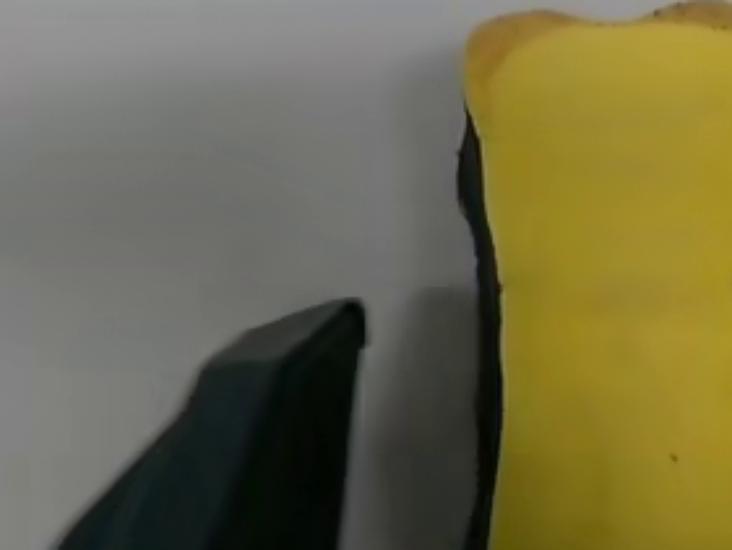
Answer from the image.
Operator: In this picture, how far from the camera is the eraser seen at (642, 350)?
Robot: 9.6 centimetres
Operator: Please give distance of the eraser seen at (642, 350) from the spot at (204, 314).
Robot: 5.3 centimetres
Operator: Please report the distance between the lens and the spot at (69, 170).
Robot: 13.7 centimetres
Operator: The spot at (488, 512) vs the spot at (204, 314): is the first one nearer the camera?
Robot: yes
